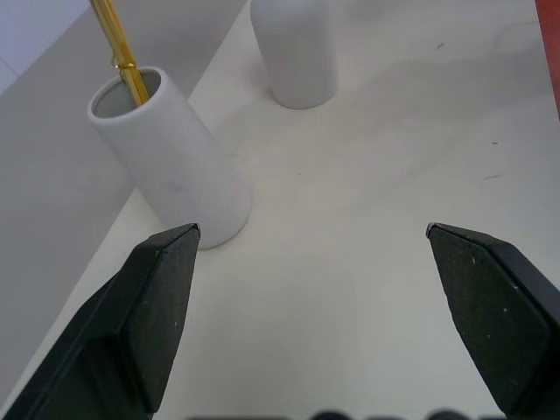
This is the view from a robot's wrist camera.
> In this image, is the spot at pixel 109,15 over 13 inches away from the camera? Format: JSON
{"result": false}
> In this image, is the spot at pixel 483,41 over 8.3 inches away from the camera? Format: JSON
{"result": true}
> In this image, is the spot at pixel 475,301 over 6 inches away from the camera? Format: JSON
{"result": false}
> In this image, is the spot at pixel 451,307 over 6 inches away from the camera? Format: JSON
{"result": false}
> In this image, is the spot at pixel 300,210 over 5 inches away from the camera? Format: JSON
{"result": true}
> In this image, is the spot at pixel 531,29 over 10 inches away from the camera? Format: JSON
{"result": true}
